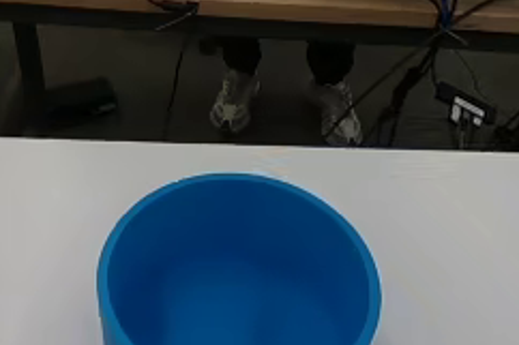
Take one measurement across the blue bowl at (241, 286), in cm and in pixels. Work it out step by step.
True span ≈ 16.0 cm
Opposite edges: (99, 296), (380, 296)
Apparent span = 380 − 99 = 281 px
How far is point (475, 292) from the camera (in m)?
0.507
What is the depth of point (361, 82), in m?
2.237
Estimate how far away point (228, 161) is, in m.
0.604
